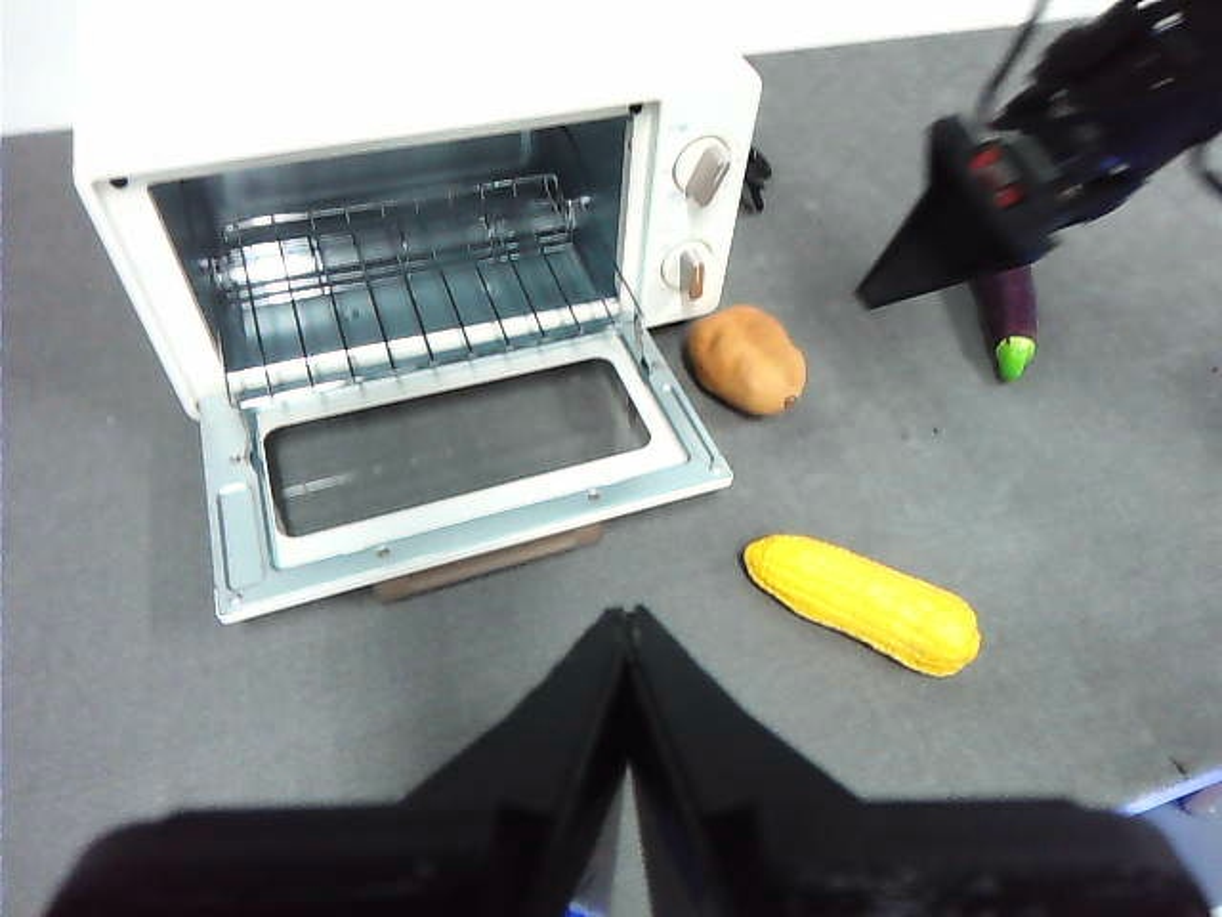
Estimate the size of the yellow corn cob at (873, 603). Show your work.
Real span ≈ 13.4 cm
Opposite edges: (749, 544), (975, 651)
Span in pixels = √((975 − 749)² + (651 − 544)²) = 250 px
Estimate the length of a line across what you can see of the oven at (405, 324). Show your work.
Real span ≈ 28.6 cm
Opposite edges: (392, 577), (420, 48)
Span in pixels = √((420 − 392)² + (577 − 48)²) = 530 px
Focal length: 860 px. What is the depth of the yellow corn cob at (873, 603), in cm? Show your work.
Distance = focal length × real span / span in pixels = 860 × 13.4 / 250 = 46.1 cm
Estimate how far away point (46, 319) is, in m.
0.620
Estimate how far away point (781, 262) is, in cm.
71.1
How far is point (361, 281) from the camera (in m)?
0.612
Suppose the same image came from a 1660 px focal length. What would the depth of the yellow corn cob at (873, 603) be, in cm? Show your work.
Distance = focal length × real span / span in pixels = 1660 × 13.4 / 250 = 89.0 cm
